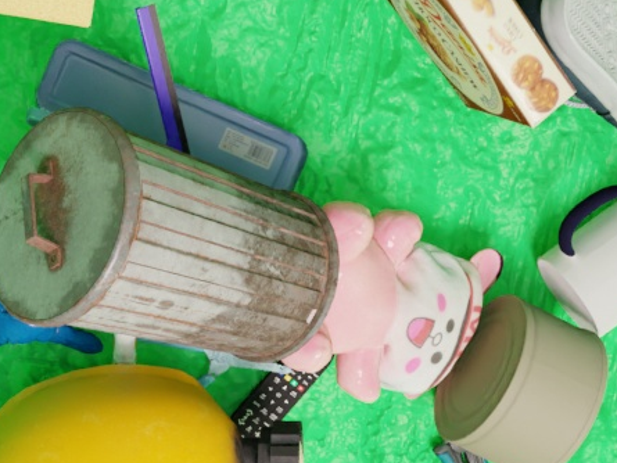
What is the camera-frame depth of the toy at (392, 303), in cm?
94.5
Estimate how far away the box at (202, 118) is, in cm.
92.3
